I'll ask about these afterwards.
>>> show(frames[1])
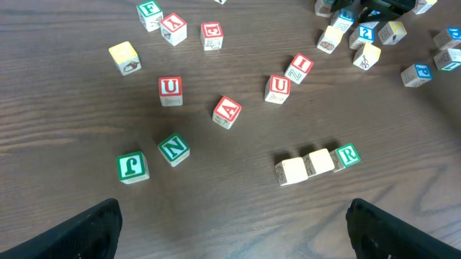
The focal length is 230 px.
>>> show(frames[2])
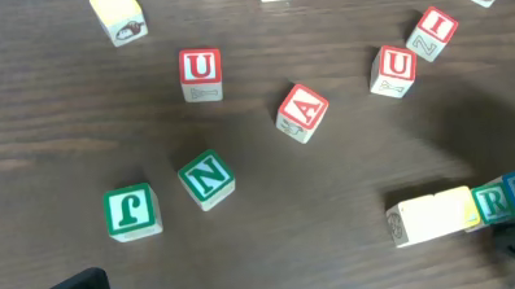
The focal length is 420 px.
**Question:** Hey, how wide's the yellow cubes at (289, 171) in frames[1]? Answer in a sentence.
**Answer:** Side to side, the width of the yellow cubes at (289, 171) in frames[1] is about 38 mm.

